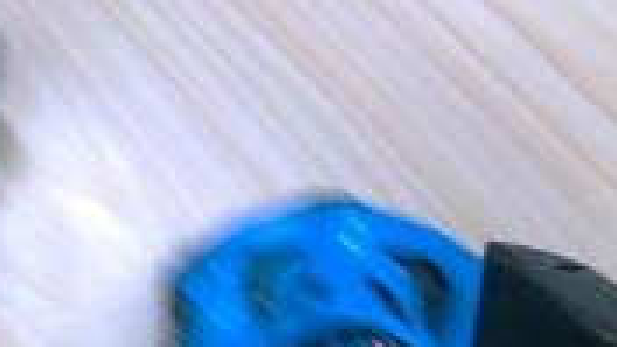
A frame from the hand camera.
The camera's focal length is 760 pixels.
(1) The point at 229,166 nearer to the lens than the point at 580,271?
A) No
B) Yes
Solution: A
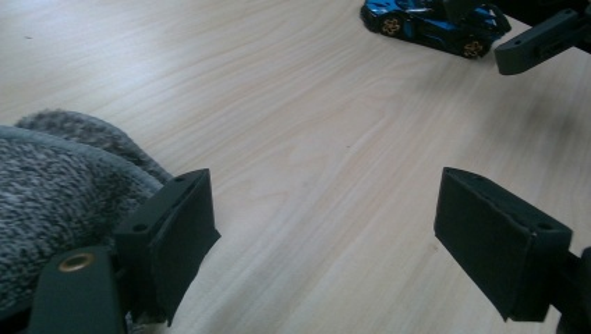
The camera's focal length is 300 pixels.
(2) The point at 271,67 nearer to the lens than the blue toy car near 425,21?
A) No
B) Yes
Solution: B
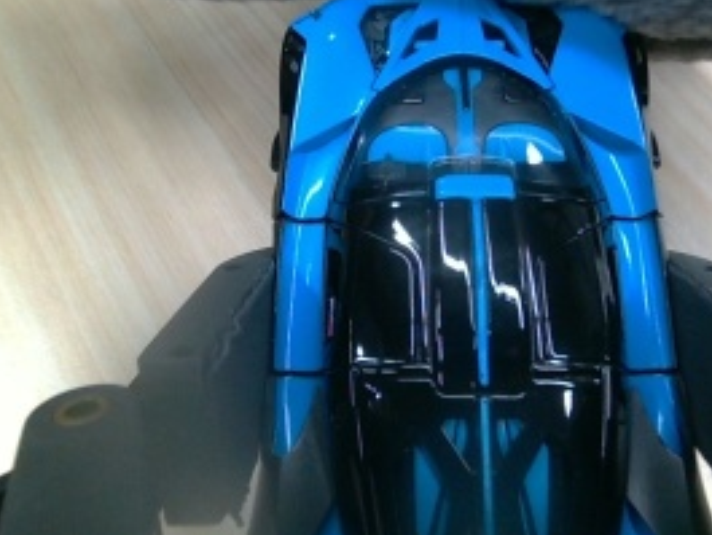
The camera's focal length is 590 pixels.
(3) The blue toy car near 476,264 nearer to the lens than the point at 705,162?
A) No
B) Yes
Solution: B
